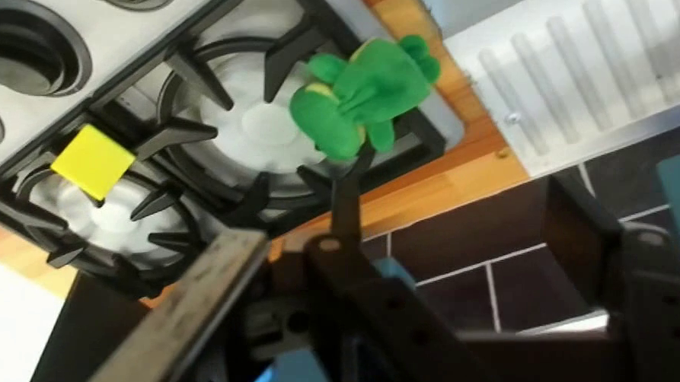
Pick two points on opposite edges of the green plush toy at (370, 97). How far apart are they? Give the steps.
Actual size: about 6.9 cm
Opposite edges: (292, 119), (436, 80)
Size in the image = sqrt((436 - 292)^2 + (119 - 80)^2) = 149 px
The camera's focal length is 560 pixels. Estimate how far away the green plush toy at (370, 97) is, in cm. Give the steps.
Distance from the camera = focal length * actual size / size in the image = 560 * 6.9 / 149 = 25.9 cm
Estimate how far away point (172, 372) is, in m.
0.084
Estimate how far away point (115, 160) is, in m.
0.289
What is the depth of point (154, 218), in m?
0.347
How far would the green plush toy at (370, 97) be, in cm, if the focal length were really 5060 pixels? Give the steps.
Distance from the camera = focal length * actual size / size in the image = 5060 * 6.9 / 149 = 234.3 cm
